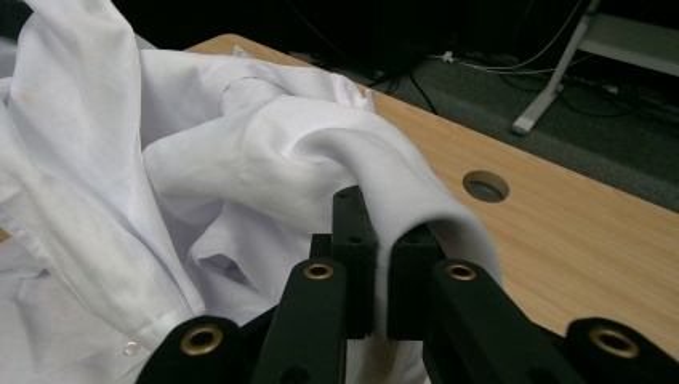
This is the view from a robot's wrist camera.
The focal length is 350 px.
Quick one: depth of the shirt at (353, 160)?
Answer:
Roughly 10.8 cm from the viewpoint.
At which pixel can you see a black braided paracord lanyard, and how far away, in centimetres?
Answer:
I can't spot any black braided paracord lanyard.
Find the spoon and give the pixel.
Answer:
I'd need a view that shows the spoon, and this one doesn't.
